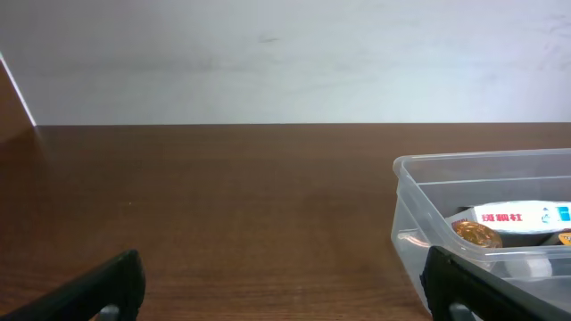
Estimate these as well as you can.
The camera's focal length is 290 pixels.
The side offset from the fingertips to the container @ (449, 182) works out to 174 mm to the right.
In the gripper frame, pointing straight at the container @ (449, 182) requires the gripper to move down.
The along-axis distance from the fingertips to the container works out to 196 mm.
